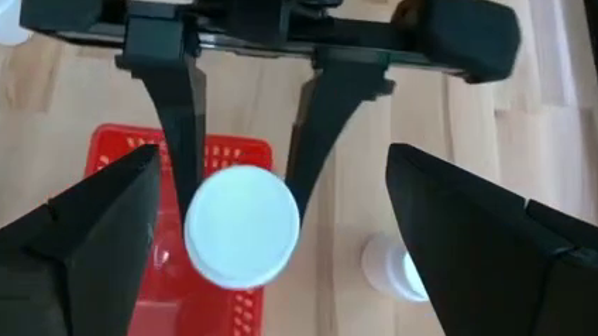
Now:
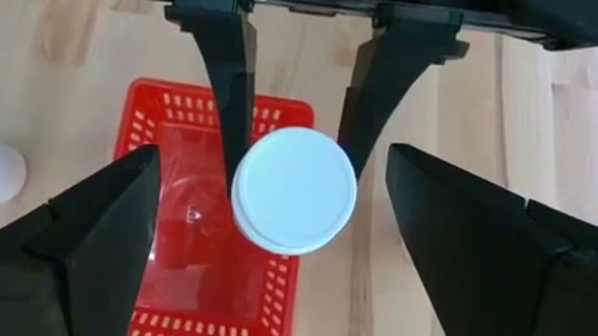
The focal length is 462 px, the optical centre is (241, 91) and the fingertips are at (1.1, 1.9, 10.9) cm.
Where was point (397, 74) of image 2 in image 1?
[333, 110]
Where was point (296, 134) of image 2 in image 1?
[242, 171]
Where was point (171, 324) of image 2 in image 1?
out of view
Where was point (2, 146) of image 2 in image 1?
out of view
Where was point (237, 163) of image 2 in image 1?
[189, 200]
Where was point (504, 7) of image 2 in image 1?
[421, 48]
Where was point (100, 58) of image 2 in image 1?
[65, 105]
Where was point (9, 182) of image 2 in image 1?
out of view
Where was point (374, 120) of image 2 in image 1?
[316, 154]
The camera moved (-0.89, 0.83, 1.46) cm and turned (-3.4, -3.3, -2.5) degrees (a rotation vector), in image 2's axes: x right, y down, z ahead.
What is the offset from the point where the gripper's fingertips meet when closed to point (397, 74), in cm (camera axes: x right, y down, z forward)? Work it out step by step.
Match in image 1: (333, 110)
Lens distortion: small
Corrected for the turn = (333, 110) rotated by (3.4, 3.3, 2.5) degrees = (361, 87)
Disparity in x = 361 - 397 = -36 px
Pixels from centre = 361 - 241 = 120 px
Depth = (focal length × move right - pixels from centre × move ahead) / disparity = (462 × (-0.89) - 120 × 1.46) / (-36) = (-411.18 - 175.2) / (-36) = -586.38 / (-36) = 16.3 cm
Right of the camera = (x - centre x) × depth / focal length = (397 - 241) × 16.3 / 462 = 5.5 cm
Down from the camera = (y - centre y) × depth / focal length = (74 - 91) × 16.3 / 462 = -0.6 cm
From the fingertips = (right, down, depth) - fingertips = (5.5, -0.6, 16.3) - (1.1, 1.9, 10.9) = (4.4, -2.5, 5.4) cm
Would closing now pinch that exact spot? no
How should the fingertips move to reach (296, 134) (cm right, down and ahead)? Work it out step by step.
Match in image 1: (242, 171)
Lens distortion: small
Corrected for the turn = (242, 171) rotated by (3.4, 3.3, 2.5) degrees = (266, 144)
Disparity in x = 266 - 296 = -30 px
Pixels from centre = 266 - 241 = 25 px
Depth = (focal length × move right - pixels from centre × move ahead) / disparity = (462 × (-0.89) - 25 × 1.46) / (-30) = (-411.18 - 36.5) / (-30) = -447.68 / (-30) = 14.9 cm
Right of the camera = (x - centre x) × depth / focal length = (296 - 241) × 14.9 / 462 = 1.8 cm
Down from the camera = (y - centre y) × depth / focal length = (134 - 91) × 14.9 / 462 = 1.4 cm
From the fingertips = (right, down, depth) - fingertips = (1.8, 1.4, 14.9) - (1.1, 1.9, 10.9) = (0.7, -0.5, 4.0) cm
Would closing now pinch that exact spot? no
